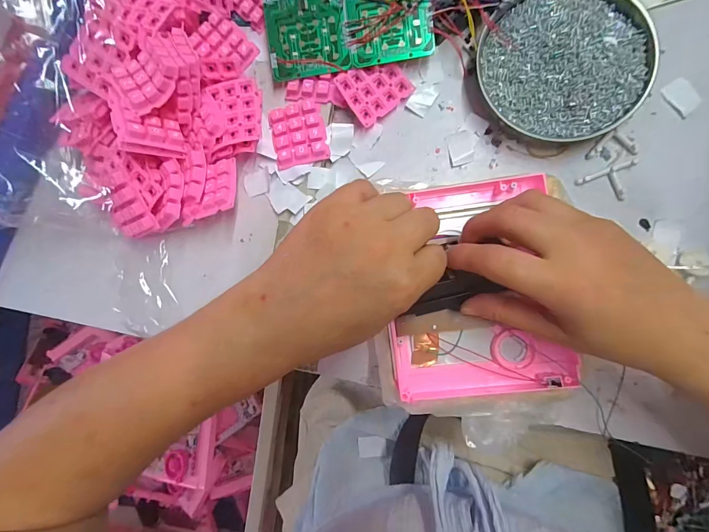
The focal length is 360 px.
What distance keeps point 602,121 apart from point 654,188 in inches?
2.89

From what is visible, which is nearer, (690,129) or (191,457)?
(690,129)

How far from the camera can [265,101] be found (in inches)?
13.06

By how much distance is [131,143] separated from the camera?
10.71 inches

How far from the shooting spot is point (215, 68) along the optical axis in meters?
0.30

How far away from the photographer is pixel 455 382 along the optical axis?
28.6 cm

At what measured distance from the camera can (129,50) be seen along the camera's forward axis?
0.28 metres

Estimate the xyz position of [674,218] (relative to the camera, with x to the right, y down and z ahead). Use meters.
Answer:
(0.265, -0.040, 0.308)

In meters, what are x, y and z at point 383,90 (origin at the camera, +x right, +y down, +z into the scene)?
(0.025, -0.161, 0.324)

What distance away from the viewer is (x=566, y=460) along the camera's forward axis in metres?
0.37

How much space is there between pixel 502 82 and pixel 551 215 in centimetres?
16.5

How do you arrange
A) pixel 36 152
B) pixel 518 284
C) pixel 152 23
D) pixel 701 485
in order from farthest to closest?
1. pixel 701 485
2. pixel 36 152
3. pixel 152 23
4. pixel 518 284

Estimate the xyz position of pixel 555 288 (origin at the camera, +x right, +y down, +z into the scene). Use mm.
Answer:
(107, 12, 196)

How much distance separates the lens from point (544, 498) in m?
0.33

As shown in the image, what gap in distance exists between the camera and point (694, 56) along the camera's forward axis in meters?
0.31

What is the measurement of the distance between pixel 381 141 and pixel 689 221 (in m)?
0.27

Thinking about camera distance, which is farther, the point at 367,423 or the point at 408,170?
the point at 367,423

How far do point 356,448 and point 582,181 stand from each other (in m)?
0.34

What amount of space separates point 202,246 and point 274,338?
0.19 meters

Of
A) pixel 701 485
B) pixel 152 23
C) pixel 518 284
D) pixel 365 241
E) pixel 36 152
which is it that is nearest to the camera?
pixel 365 241

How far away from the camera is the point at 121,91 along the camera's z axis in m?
0.27

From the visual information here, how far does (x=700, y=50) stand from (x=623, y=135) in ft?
0.30

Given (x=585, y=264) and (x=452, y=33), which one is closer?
(x=585, y=264)
